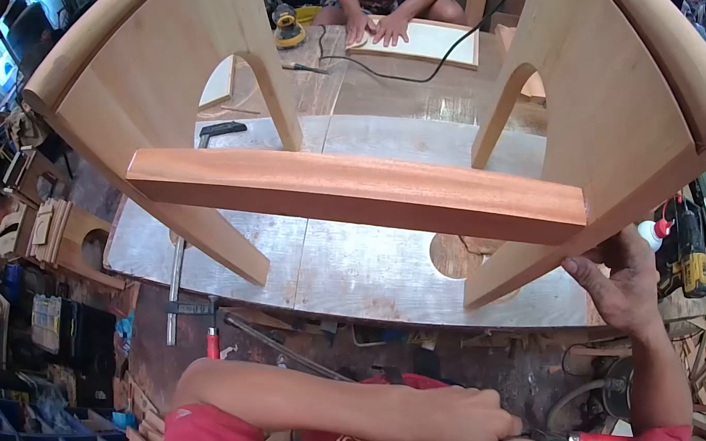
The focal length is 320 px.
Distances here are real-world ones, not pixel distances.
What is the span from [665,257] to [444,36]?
971 millimetres

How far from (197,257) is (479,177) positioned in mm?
657

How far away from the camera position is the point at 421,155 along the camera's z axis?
2.343ft

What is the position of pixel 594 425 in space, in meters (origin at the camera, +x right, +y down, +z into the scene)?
(1.211, 1.081, 1.036)

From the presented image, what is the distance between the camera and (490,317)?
1.819 feet

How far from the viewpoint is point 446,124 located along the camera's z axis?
0.750 m

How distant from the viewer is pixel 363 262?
62.7 cm

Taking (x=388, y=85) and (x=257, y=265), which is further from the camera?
(x=388, y=85)

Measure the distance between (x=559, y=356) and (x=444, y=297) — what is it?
43.09 inches

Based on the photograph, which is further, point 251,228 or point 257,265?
point 251,228

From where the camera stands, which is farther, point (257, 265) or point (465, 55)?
point (465, 55)

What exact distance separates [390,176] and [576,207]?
14.3cm

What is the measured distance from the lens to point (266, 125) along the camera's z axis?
2.642 ft

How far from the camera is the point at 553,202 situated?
199 mm

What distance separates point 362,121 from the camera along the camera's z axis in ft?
2.512

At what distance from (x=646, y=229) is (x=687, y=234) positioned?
0.350 feet

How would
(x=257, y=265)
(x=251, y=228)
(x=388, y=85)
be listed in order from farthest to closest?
1. (x=388, y=85)
2. (x=251, y=228)
3. (x=257, y=265)

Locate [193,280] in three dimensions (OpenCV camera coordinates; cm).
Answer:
(-36.7, 13.2, 65.4)

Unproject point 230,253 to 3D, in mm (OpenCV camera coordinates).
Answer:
(-191, 49, 468)

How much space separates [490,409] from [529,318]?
39.7 centimetres

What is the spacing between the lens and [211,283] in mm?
650

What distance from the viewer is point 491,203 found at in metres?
0.203

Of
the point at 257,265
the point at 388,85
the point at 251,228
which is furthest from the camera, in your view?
the point at 388,85
